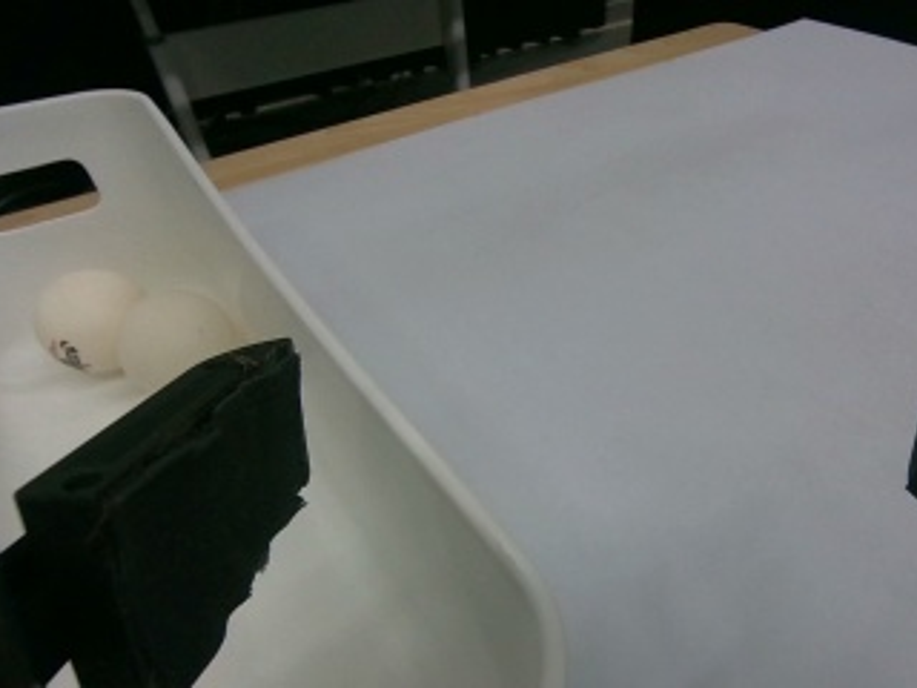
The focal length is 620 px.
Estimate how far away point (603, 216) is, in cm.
34.2
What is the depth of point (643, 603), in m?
0.180
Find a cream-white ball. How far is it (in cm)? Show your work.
Position in the image: (84, 305)
Endpoints: (68, 366), (98, 270)
Span in the image = sqrt((98 - 68)^2 + (366 - 270)^2) = 101 px
True span: about 3.8 cm
Depth = focal length * true span / span in the image = 620 * 3.8 / 101 = 23.3 cm
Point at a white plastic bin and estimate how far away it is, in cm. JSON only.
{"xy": [399, 600], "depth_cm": 17.7}
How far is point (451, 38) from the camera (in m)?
1.761
